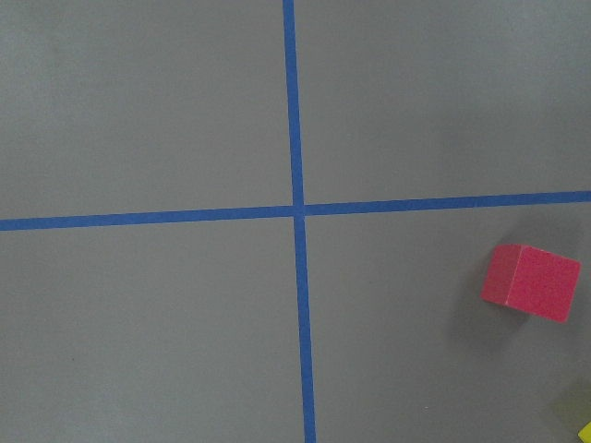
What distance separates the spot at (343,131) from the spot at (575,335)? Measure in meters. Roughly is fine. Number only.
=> 0.28
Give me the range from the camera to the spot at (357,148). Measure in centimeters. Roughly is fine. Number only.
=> 39
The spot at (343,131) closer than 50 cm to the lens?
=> Yes.
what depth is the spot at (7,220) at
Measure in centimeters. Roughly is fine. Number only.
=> 38
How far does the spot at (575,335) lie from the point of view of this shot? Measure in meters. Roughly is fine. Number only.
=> 0.38
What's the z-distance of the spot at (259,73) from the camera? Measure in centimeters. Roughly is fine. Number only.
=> 39
